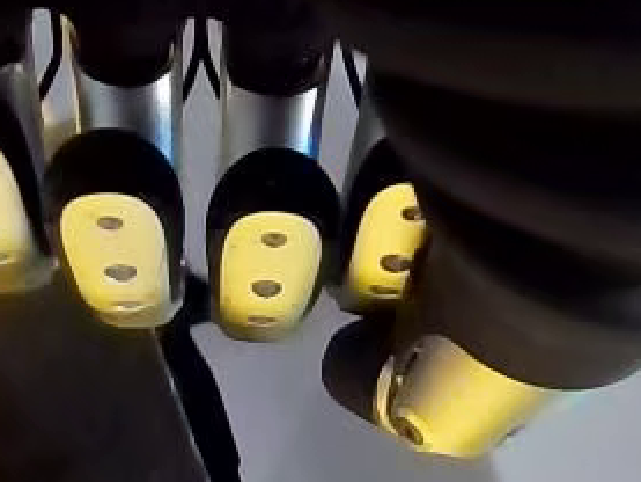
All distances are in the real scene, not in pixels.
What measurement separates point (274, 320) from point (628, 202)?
7.1cm

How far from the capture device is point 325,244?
104mm

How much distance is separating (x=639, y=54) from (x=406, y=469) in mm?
784

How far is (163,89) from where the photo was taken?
12.1cm

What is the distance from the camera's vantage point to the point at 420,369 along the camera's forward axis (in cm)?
9.8

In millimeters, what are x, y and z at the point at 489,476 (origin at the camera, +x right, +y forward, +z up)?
(194, 790, -273)

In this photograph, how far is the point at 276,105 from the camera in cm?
11.2

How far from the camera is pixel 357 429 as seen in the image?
0.78 metres

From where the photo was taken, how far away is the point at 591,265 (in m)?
0.07

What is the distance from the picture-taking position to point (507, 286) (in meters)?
0.07

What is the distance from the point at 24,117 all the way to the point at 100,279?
0.03 metres

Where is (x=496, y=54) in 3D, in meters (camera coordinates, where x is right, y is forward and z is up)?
(0.013, 0.056, 0.013)

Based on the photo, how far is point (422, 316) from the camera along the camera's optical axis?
0.09m

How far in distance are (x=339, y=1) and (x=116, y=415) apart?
10.9 centimetres

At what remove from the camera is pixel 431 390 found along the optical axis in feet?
0.32

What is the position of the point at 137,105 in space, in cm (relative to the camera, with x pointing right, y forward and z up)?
(-3.0, 11.9, 2.2)

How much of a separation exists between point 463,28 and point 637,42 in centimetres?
1.2
